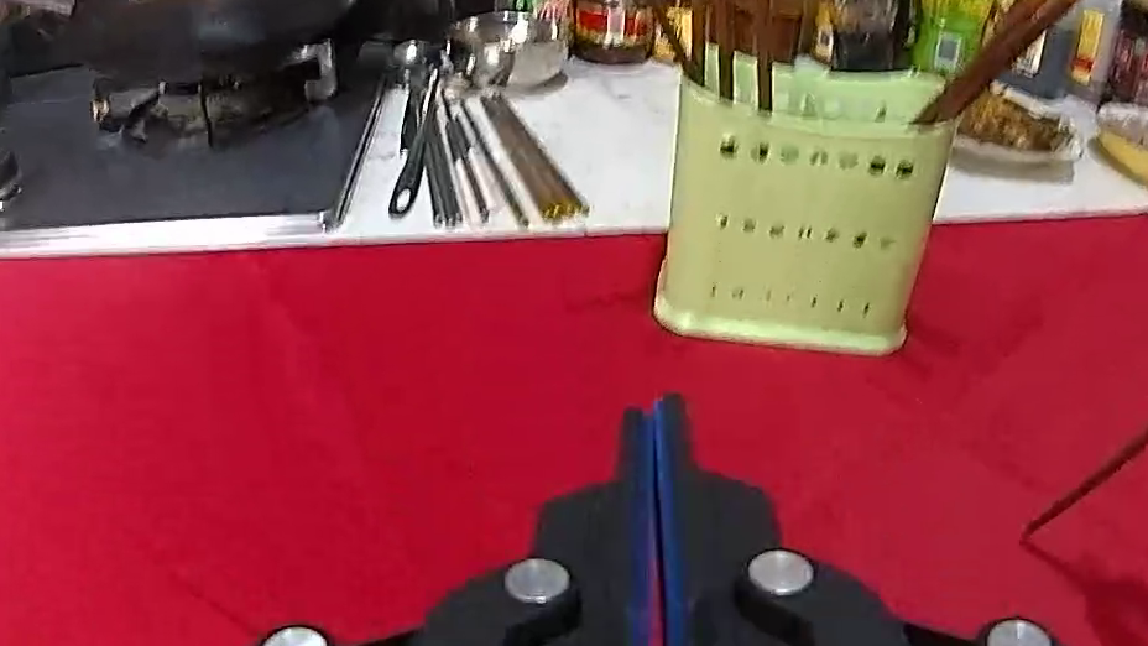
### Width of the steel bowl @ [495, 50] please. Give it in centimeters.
about 11.6 centimeters

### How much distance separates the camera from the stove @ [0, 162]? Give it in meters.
about 0.453 meters

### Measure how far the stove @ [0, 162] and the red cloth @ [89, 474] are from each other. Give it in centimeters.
about 36.3 centimeters

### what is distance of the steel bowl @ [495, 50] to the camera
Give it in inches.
about 27.6 inches

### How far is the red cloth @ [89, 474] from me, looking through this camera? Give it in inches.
about 10.7 inches

